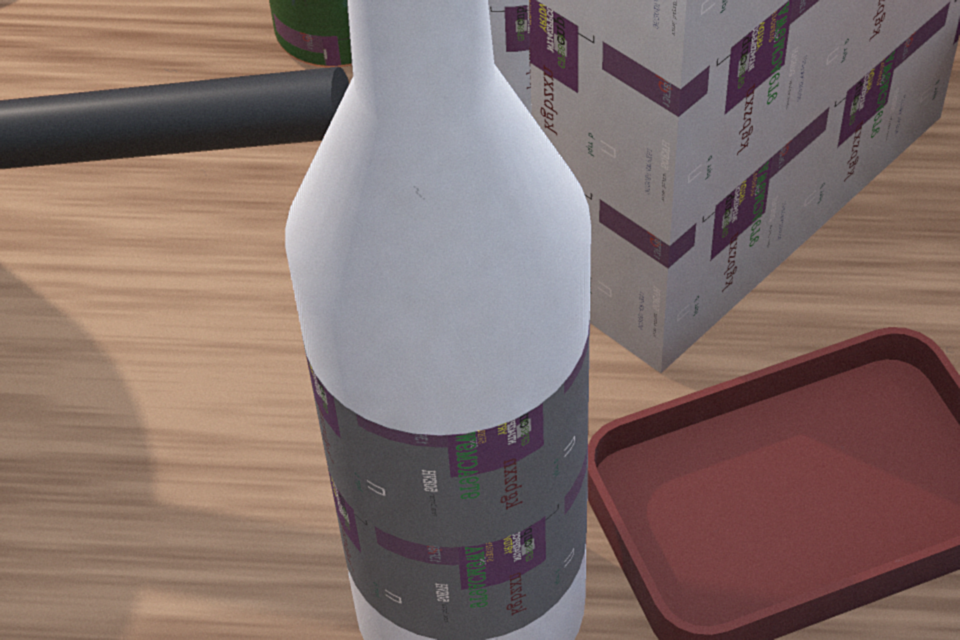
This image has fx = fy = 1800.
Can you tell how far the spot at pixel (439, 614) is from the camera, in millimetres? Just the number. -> 526
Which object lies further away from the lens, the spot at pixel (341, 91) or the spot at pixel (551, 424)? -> spot at pixel (341, 91)
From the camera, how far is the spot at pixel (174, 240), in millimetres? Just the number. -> 693
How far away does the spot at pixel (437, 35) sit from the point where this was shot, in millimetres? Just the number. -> 376
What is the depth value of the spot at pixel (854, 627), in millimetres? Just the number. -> 581
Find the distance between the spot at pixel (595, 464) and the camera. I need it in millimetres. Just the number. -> 613
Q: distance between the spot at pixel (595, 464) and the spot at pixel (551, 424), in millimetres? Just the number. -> 148
